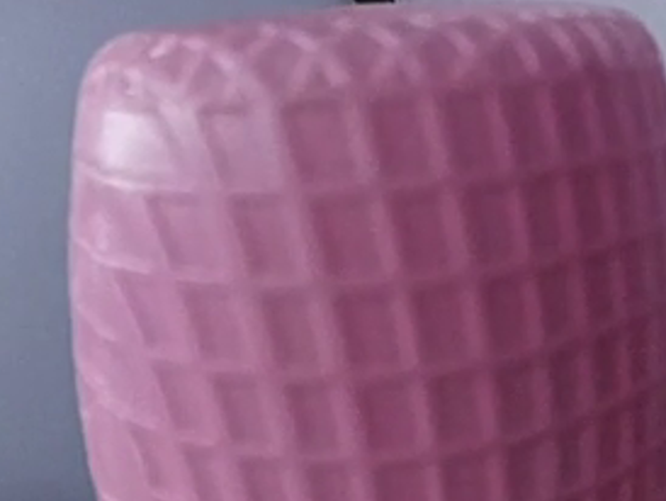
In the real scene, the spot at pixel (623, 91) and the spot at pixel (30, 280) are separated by 0.751 metres, point to point.
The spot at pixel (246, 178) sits 0.045 metres from the camera.
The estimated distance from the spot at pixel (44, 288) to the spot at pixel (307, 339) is 0.747 metres.
